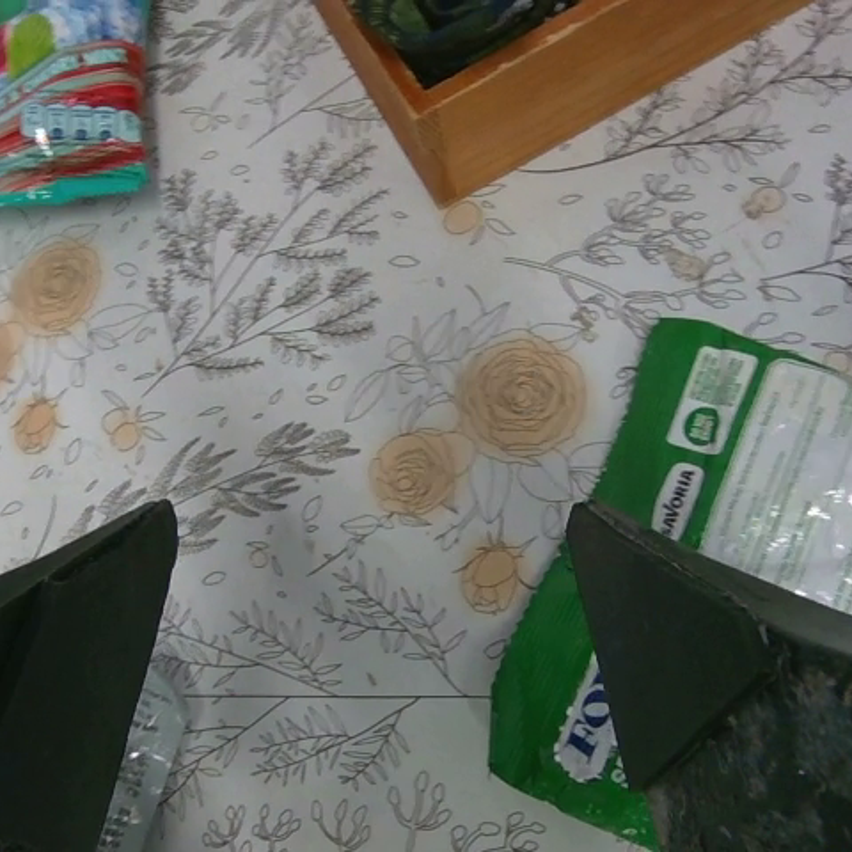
To grasp the green packet seen at [749, 451], the jaws have to slide right.
The distance from the camera to the green packet seen at [749, 451] is 18 cm.
